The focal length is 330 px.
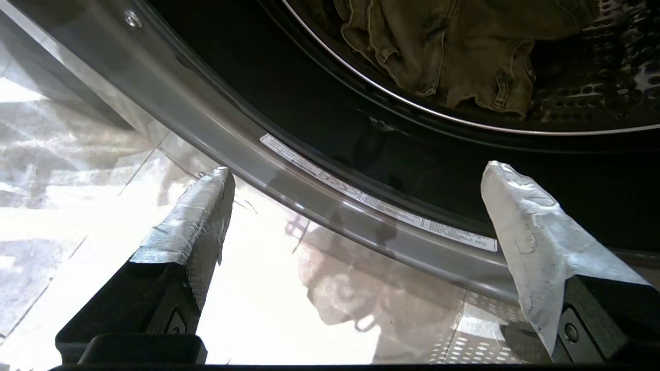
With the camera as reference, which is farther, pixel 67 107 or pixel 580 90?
pixel 67 107

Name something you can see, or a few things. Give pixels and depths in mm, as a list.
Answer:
- olive cloth (454,56): 375 mm

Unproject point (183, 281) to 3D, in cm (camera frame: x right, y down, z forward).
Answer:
(-3.4, 2.2, 7.7)

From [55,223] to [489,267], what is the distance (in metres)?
0.70

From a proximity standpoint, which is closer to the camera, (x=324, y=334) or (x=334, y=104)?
(x=334, y=104)

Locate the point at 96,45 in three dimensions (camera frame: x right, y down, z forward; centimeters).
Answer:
(-15.9, -9.7, 22.7)

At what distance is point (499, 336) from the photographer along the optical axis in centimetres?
59.2

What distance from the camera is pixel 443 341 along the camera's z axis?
1.959 ft

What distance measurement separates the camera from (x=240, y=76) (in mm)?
226

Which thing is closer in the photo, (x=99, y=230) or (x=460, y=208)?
(x=460, y=208)

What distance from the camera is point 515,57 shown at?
375 millimetres

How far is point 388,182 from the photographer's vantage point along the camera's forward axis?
0.27 metres

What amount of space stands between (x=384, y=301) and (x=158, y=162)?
19.40 inches

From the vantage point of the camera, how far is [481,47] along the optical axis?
0.38 m

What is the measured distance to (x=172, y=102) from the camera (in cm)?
26.6

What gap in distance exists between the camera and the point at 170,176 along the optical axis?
62.2 centimetres

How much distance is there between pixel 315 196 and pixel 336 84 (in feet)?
0.34
